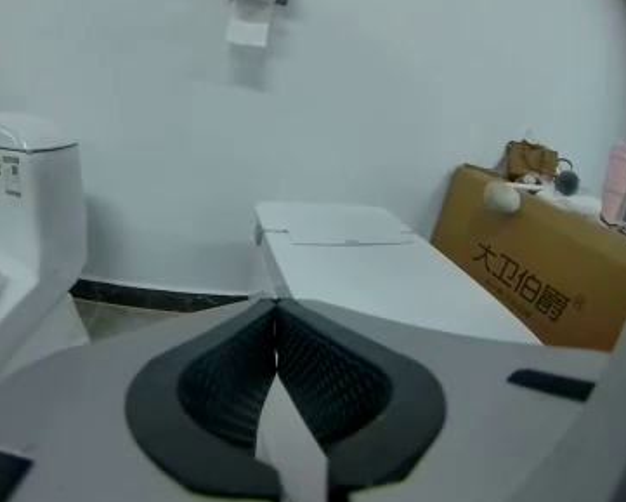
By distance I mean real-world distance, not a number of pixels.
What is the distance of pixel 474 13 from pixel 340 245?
0.941m

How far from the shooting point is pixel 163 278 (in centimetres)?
82.7

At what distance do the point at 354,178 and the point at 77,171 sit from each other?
76.4 cm

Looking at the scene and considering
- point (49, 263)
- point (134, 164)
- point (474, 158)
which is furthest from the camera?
point (474, 158)

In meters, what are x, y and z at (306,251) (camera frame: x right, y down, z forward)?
(-0.012, 0.000, 0.490)

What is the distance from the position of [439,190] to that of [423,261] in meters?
0.523

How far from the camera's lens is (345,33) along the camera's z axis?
1.846 ft

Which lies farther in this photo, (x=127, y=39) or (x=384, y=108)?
(x=384, y=108)

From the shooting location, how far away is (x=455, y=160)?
0.900 meters

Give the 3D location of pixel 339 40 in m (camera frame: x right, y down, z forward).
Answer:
(0.091, -0.564, 0.570)

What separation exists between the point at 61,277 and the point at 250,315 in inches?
22.86

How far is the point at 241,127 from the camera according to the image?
632 millimetres

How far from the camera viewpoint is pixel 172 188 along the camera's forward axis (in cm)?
66.9

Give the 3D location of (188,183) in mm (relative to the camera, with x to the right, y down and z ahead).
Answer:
(-355, -181, 674)

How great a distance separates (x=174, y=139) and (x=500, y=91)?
1188mm

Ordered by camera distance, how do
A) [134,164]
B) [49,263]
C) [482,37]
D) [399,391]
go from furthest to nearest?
[482,37]
[134,164]
[49,263]
[399,391]

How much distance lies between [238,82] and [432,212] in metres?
0.841

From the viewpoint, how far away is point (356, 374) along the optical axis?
0.079 m

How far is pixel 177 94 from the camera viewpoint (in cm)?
53.5

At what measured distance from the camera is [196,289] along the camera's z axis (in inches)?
34.79

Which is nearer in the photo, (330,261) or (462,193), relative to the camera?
(330,261)

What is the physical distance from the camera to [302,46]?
554 mm

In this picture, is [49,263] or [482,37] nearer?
[49,263]
